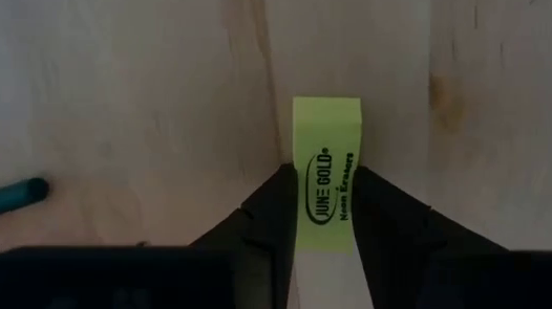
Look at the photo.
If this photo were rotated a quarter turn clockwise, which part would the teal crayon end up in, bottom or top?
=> Top
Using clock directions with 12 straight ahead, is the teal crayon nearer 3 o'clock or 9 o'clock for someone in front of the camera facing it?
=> 3 o'clock
